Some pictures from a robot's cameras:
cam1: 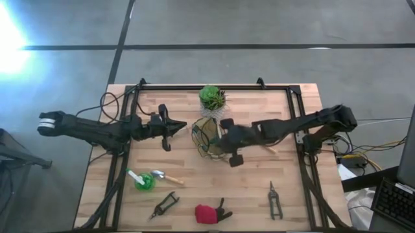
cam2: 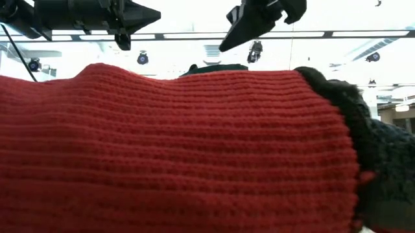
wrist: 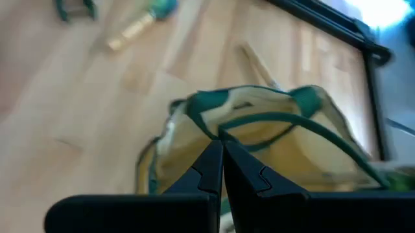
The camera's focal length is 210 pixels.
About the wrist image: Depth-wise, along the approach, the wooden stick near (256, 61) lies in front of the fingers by 29.3 centimetres.
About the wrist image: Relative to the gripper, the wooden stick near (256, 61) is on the right.
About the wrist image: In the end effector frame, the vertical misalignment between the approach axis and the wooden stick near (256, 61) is 1.4 centimetres up.
